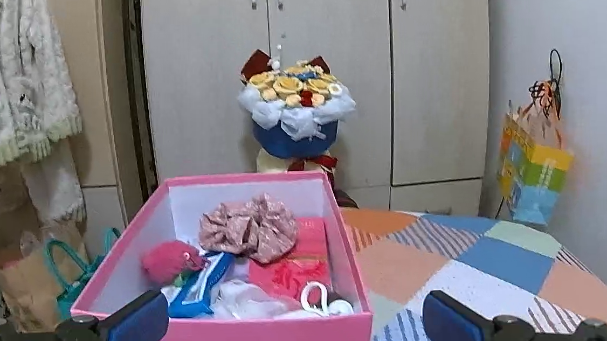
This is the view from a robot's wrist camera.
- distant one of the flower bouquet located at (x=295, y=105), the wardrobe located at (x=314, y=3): wardrobe
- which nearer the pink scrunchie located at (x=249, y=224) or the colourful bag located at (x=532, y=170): pink scrunchie
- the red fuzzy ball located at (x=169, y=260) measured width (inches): 1.5
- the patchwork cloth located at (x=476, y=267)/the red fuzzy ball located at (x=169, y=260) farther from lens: patchwork cloth
